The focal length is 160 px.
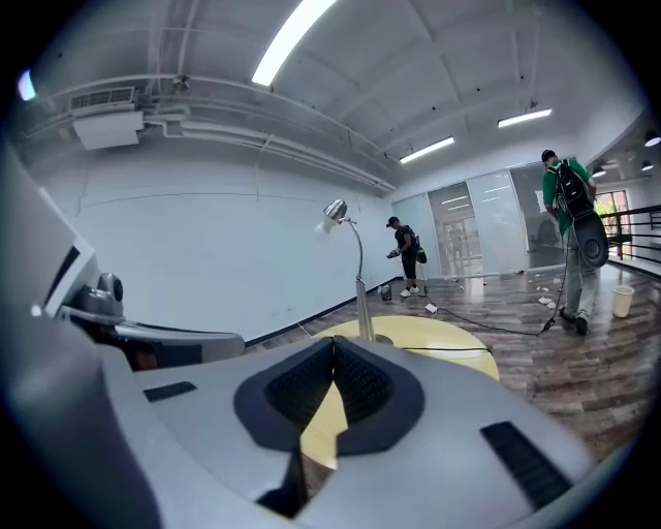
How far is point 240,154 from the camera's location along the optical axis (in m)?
2.054

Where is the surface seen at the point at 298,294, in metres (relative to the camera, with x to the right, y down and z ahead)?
(-0.535, 0.552, 2.488)

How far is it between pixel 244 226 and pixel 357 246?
7.932ft

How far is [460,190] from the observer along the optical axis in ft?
10.149

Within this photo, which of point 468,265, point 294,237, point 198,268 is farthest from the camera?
point 468,265

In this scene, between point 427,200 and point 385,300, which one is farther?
point 427,200

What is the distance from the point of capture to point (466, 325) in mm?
1403

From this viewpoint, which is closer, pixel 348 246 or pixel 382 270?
pixel 348 246

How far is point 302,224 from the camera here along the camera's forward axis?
269.3cm

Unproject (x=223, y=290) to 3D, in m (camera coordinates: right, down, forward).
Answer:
(-1.408, 0.387, 1.781)

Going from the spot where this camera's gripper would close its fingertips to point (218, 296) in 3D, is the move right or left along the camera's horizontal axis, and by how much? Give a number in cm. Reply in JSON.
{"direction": "left", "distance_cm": 145.1}

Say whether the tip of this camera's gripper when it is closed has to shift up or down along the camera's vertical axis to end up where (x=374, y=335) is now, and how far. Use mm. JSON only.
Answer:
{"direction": "down", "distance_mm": 168}

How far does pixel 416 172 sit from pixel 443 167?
767mm

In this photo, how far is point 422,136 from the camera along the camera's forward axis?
296.2 cm

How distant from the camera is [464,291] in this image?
2.420 m

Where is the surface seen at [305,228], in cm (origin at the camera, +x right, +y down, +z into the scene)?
(-47.2, -57.6, 272.4)

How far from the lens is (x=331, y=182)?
130.09 inches

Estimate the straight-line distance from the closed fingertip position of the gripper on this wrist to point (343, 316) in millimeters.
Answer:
2628

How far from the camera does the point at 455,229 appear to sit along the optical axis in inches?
131.77

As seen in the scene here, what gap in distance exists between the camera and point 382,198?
4713mm

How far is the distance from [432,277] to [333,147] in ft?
13.882

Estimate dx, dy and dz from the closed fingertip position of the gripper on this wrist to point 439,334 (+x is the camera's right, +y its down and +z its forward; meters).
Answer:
(0.359, 0.186, 0.318)

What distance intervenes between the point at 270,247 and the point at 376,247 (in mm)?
2788

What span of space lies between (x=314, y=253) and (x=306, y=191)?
3.988 ft

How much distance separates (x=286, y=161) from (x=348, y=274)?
2574mm

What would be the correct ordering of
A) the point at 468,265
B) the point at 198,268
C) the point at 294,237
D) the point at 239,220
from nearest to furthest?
the point at 198,268 → the point at 239,220 → the point at 294,237 → the point at 468,265

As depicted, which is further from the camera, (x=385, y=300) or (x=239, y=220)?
(x=385, y=300)
